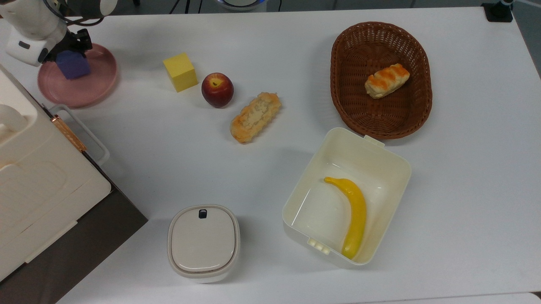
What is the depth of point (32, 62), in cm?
74.9
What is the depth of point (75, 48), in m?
0.888
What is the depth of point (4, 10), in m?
0.630
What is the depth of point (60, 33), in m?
0.765
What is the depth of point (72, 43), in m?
0.868
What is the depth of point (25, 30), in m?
0.707
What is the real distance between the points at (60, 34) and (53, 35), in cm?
2.2
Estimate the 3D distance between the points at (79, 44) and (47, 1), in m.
0.240
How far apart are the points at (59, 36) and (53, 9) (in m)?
0.063
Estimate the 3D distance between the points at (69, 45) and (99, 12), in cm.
18.2
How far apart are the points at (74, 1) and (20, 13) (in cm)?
8.9
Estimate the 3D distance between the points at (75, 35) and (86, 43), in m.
0.031
